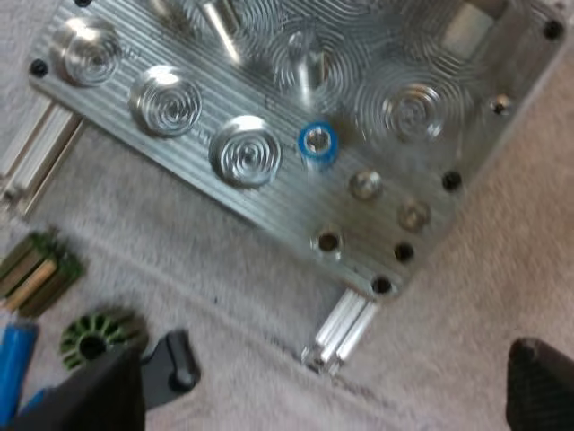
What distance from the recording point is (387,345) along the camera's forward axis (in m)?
0.352

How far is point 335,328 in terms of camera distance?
1.086 ft

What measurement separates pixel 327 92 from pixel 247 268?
0.127 m

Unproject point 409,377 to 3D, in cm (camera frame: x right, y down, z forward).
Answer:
(7.4, 9.8, 35.1)

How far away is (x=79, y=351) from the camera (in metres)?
0.321

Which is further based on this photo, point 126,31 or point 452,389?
point 452,389

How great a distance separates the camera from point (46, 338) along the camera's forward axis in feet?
1.188

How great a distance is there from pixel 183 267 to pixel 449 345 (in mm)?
179

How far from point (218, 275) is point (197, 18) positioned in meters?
0.156

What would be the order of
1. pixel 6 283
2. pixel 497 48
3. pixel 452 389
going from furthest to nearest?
pixel 452 389 → pixel 6 283 → pixel 497 48

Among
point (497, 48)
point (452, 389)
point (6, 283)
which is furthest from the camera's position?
point (452, 389)

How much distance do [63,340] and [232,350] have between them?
102 millimetres

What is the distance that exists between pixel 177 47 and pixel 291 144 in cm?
8.1

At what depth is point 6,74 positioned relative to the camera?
0.361 metres

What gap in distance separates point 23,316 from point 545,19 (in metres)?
0.340

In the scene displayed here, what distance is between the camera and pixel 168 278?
357 mm

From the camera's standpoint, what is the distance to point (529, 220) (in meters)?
0.346

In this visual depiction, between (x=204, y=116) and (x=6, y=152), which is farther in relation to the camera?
(x=6, y=152)

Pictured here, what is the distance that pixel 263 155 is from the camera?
11.73 inches

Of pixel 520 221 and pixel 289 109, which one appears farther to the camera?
pixel 520 221

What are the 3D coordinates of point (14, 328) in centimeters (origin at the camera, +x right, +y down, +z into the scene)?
(-17.7, 6.6, 35.0)

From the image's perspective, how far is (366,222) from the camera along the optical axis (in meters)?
0.294

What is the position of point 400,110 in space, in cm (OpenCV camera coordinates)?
(5.7, -6.1, 29.3)
